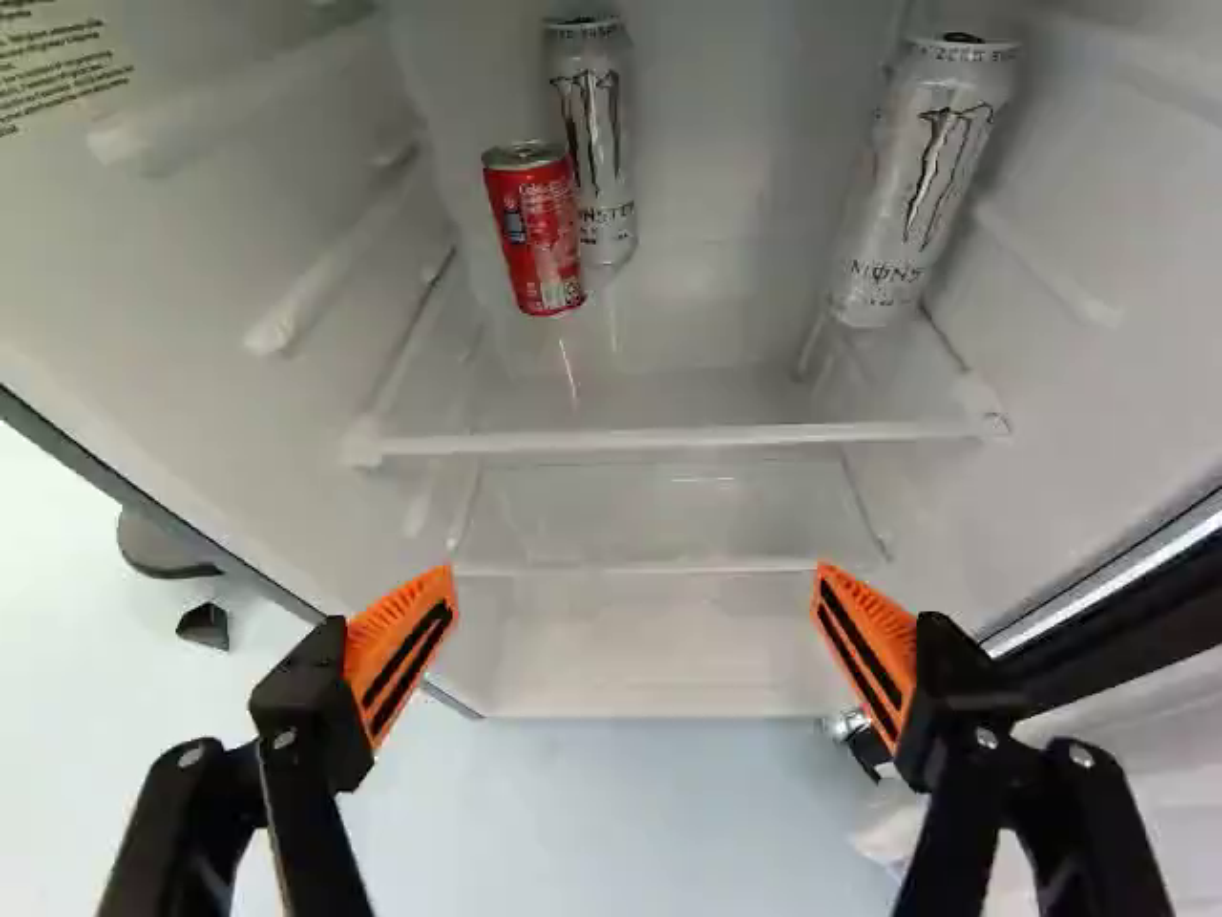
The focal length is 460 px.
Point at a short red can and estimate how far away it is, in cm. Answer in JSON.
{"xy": [537, 230], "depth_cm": 29.8}
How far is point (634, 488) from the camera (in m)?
0.478
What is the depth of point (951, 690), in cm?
10.9
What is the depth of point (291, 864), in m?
0.081
